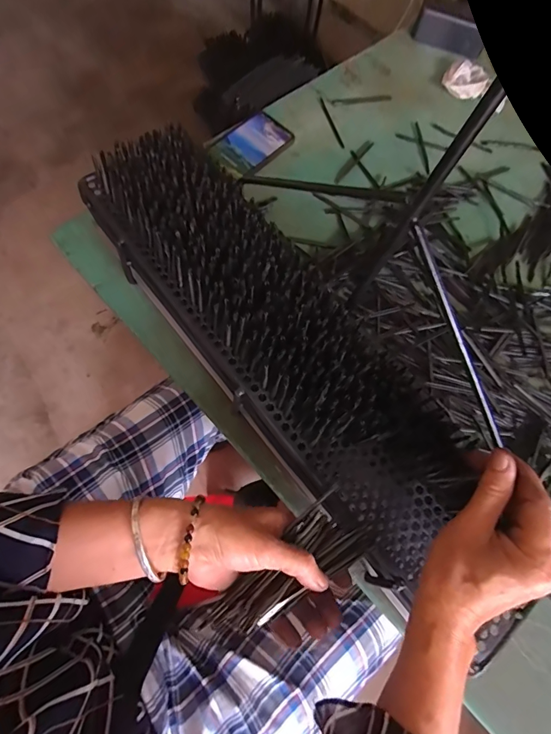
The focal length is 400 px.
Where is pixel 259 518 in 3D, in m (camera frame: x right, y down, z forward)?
(-0.012, 0.120, 0.317)

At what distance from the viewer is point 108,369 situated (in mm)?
1086

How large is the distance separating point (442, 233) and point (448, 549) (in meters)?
0.472

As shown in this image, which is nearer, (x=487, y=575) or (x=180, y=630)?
(x=487, y=575)

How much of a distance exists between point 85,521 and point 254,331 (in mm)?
200

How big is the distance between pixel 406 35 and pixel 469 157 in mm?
287

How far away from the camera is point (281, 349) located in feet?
1.172

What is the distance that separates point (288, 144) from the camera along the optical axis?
61.0cm

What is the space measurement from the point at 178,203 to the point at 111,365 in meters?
0.787

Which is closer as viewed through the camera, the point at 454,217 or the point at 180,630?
the point at 180,630

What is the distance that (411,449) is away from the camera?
34.1 cm

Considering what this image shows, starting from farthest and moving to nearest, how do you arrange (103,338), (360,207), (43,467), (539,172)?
(103,338)
(539,172)
(360,207)
(43,467)

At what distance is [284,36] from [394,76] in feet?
1.777

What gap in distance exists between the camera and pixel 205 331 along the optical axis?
41.4 cm

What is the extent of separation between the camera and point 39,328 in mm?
1122

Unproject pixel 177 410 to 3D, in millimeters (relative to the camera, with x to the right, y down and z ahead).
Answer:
(-129, 57, 526)

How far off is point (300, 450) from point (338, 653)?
243 mm

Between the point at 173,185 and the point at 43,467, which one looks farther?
the point at 43,467

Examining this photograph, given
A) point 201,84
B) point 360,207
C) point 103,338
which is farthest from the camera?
point 201,84

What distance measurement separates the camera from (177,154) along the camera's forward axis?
1.419ft

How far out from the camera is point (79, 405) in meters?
1.058

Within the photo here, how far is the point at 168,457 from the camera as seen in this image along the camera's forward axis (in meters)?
0.510

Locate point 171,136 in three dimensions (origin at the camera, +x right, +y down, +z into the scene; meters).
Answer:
(-0.114, -0.252, 0.437)
